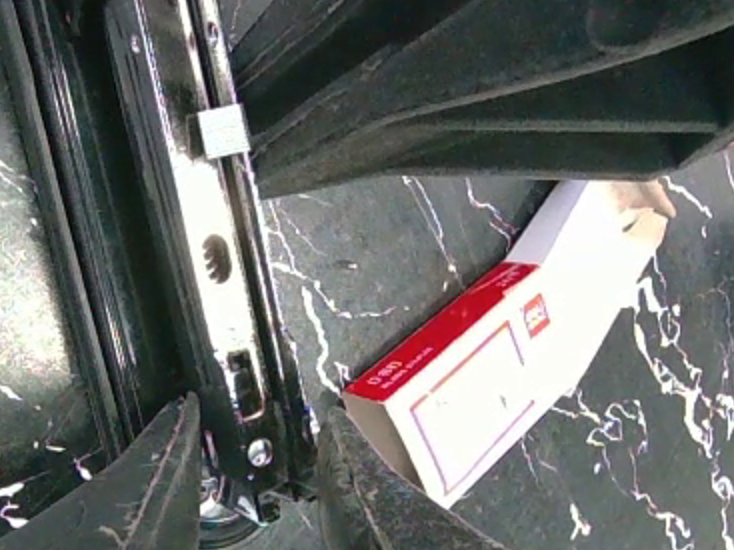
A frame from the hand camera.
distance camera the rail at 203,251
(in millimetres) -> Approx. 135 mm.
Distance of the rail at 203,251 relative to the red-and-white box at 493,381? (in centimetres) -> Approx. 9.8 cm.
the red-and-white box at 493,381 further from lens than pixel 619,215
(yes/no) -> No.
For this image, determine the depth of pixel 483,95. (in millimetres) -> Approx. 104 mm.
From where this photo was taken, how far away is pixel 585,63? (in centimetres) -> Approx. 9.3 cm.
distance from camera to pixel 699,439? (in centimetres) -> Approx. 32.2 cm.
